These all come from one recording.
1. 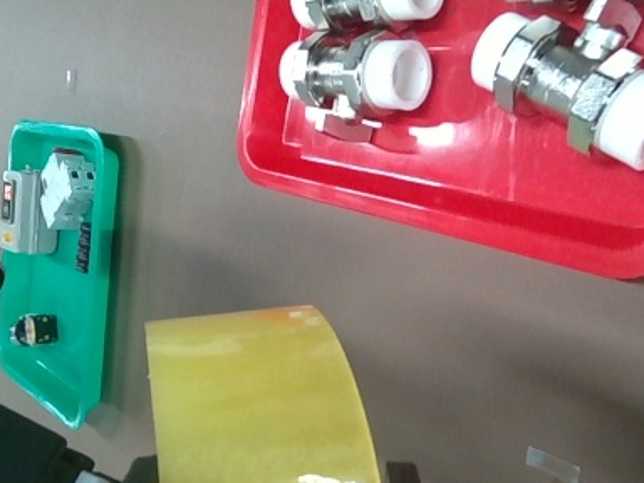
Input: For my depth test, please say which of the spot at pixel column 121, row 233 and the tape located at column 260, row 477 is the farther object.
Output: spot at pixel column 121, row 233
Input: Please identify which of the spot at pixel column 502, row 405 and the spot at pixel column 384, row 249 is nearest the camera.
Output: spot at pixel column 502, row 405
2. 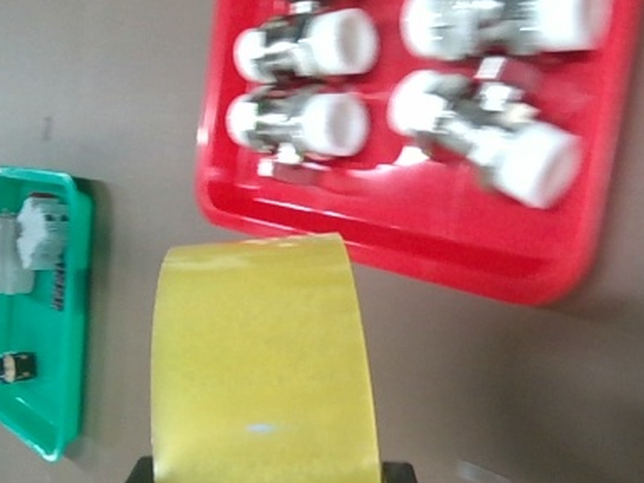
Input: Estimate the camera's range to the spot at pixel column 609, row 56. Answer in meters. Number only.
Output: 0.310
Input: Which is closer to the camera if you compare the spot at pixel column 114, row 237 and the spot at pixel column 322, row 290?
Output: spot at pixel column 322, row 290
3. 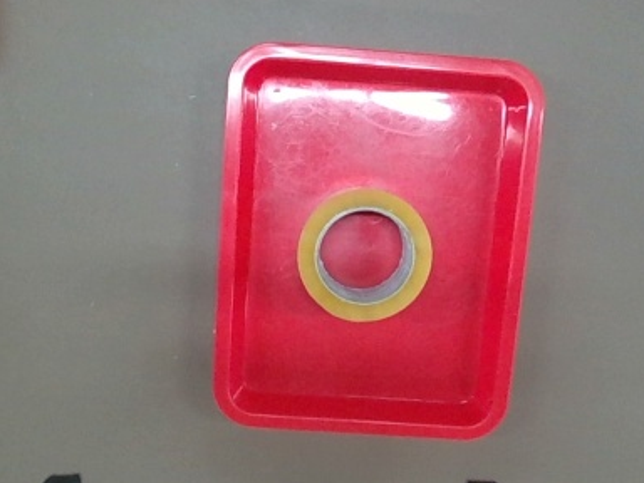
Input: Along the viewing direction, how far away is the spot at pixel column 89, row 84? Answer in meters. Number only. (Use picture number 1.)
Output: 0.745
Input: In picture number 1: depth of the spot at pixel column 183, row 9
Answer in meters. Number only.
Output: 0.610
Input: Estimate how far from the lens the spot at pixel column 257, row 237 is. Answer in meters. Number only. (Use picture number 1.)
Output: 0.533
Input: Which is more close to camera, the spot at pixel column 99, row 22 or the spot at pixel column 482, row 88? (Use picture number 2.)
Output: spot at pixel column 482, row 88
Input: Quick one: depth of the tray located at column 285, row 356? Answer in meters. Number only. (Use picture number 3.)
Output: 0.595
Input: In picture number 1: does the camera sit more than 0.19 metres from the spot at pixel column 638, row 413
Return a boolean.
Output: True
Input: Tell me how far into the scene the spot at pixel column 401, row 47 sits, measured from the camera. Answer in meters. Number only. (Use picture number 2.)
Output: 0.429
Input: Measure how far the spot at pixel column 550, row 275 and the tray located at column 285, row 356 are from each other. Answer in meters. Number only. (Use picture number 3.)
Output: 0.253
